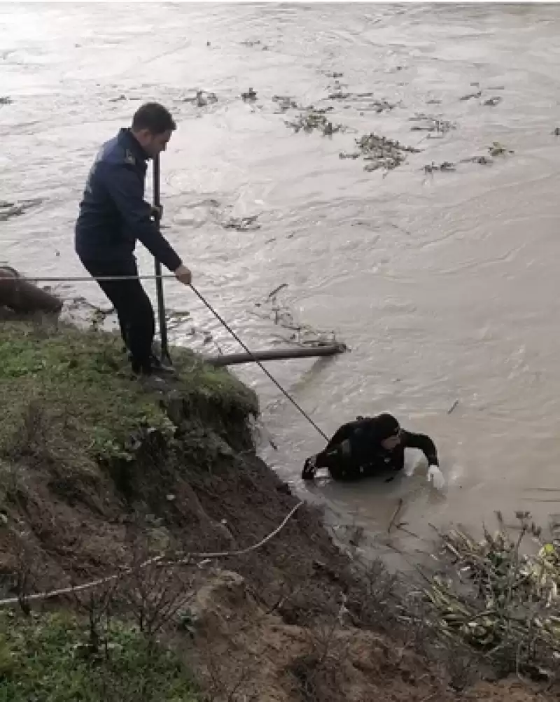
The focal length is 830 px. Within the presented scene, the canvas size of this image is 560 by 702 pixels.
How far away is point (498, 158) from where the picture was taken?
13.7m

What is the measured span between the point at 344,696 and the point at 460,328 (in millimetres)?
6253

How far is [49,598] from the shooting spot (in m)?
3.47

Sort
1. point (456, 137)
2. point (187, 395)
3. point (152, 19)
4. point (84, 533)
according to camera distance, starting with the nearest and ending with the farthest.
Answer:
point (84, 533), point (187, 395), point (456, 137), point (152, 19)

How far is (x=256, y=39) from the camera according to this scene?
842 inches

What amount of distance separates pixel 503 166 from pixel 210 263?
5523 millimetres

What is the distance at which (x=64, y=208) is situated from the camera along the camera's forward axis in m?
12.5

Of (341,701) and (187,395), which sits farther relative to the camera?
(187,395)

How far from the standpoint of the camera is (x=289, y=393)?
832cm

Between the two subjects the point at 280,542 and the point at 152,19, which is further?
the point at 152,19

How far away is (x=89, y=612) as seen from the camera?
3.33m

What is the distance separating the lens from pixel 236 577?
161 inches

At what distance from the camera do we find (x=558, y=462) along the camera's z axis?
7.35 metres

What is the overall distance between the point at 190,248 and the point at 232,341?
2646 millimetres

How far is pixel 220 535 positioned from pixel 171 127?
2595 mm

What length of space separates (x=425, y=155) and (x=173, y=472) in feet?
32.8

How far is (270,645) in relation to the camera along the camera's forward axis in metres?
3.72

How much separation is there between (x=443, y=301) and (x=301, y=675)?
22.4ft

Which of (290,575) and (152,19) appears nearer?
(290,575)

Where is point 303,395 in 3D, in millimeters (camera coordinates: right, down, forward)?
(235, 443, 8344)

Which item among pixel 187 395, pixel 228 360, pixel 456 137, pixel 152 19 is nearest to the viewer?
pixel 187 395

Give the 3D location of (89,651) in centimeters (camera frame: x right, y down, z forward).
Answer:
(-73, 115, 319)

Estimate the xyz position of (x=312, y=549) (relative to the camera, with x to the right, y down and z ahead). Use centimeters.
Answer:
(22, 136, 571)
